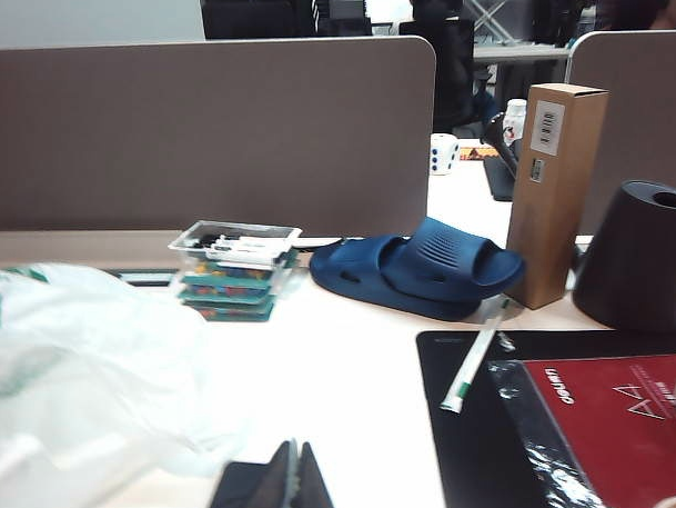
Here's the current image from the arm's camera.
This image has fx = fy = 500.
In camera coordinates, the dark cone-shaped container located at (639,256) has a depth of 0.622 m.
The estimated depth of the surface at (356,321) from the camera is 0.698 m.
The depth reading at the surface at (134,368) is 0.468 m.
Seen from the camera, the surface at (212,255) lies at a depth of 0.750 m.
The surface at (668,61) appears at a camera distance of 0.717 m.
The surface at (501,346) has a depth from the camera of 0.630 m.
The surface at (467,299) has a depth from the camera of 0.663 m.
